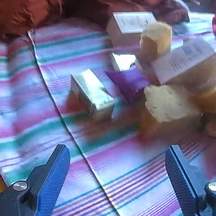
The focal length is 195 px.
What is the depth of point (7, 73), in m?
0.30
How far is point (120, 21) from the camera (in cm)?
35.3
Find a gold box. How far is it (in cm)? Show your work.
Pixel: (93, 98)
Edges: (76, 73), (110, 119)
Size in pixels = √((110 − 76)² + (119 − 73)²) = 57 px
Real size ≈ 7.8 cm
Distance from the camera = focal length × real size / size in pixels = 195 × 7.8 / 57 = 26.7 cm
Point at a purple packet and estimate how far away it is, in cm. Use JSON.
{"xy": [127, 82], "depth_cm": 25.5}
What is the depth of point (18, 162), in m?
0.20
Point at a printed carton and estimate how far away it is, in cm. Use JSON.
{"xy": [184, 61], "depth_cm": 27.6}
